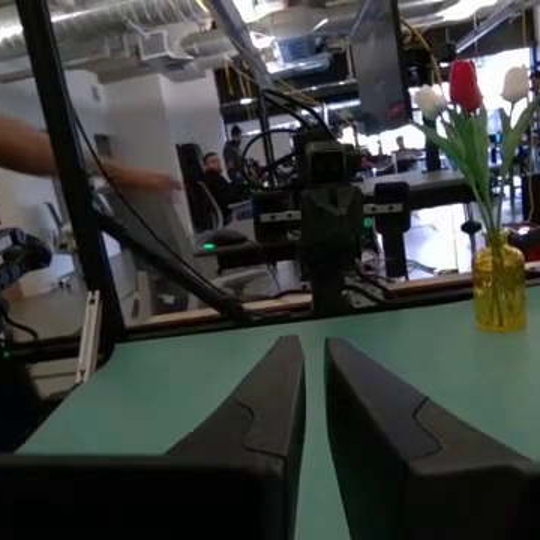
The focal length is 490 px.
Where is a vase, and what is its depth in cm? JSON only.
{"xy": [497, 264], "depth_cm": 60.9}
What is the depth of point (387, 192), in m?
0.641
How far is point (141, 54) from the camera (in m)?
5.380
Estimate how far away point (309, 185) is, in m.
0.621
